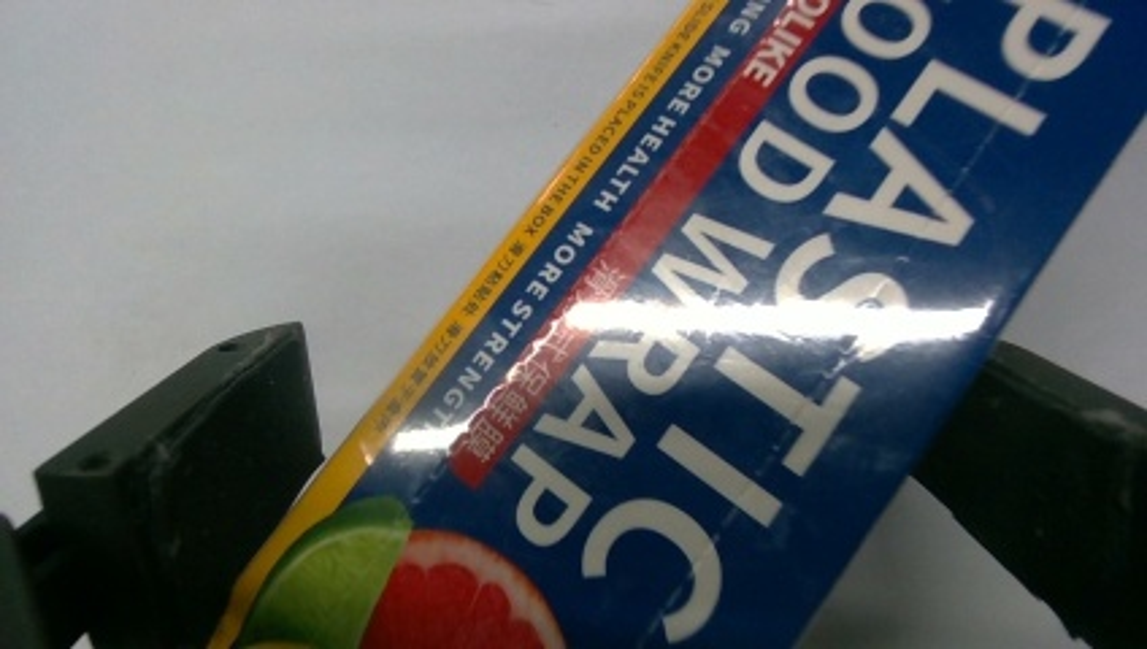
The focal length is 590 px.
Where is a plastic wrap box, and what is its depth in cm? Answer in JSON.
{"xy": [758, 339], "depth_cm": 6.5}
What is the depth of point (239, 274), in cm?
13.5
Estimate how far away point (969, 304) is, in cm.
6.3
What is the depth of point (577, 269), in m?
0.07
